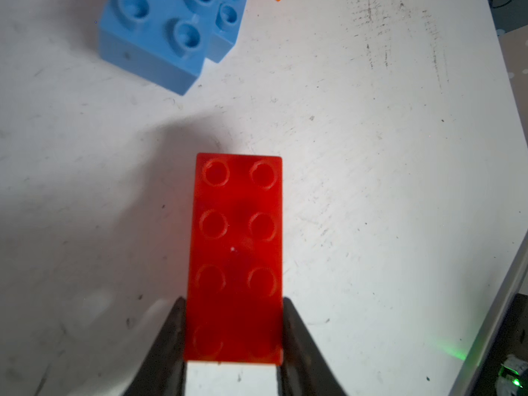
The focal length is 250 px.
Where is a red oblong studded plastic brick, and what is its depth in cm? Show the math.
Position in the image: (237, 234)
Opposite edges: (189, 256), (281, 261)
Apparent size = √((281 - 189)² + (261 - 256)²) = 92 px
Actual size ≈ 3.0 cm
Depth = focal length · actual size / apparent size = 250 · 3.0 / 92 = 8.2 cm
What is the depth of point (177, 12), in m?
0.083
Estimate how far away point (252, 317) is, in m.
0.081
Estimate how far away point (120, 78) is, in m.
0.106
